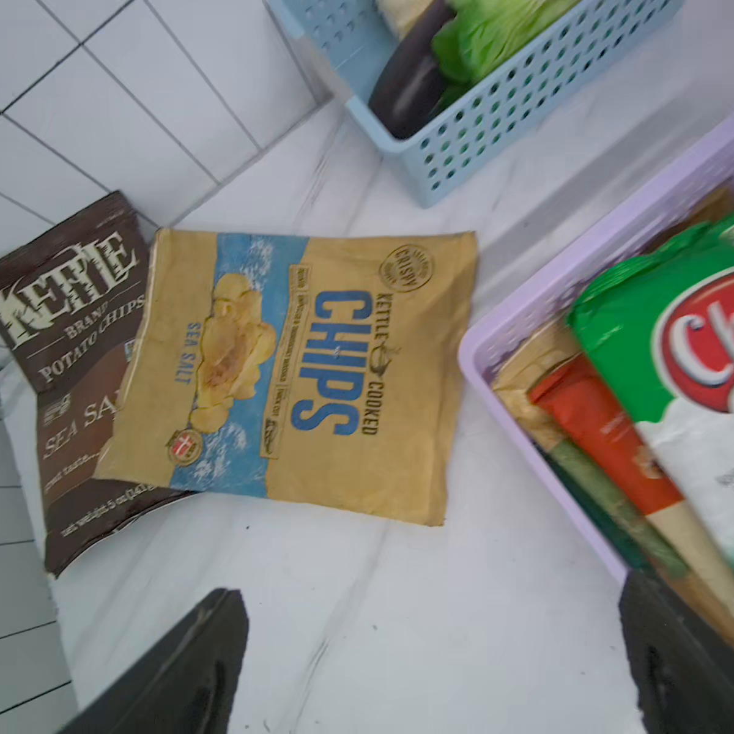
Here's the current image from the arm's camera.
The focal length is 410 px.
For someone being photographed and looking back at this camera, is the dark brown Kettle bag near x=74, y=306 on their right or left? Right.
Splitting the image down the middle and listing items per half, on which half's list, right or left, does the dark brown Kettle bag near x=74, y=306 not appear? Right.
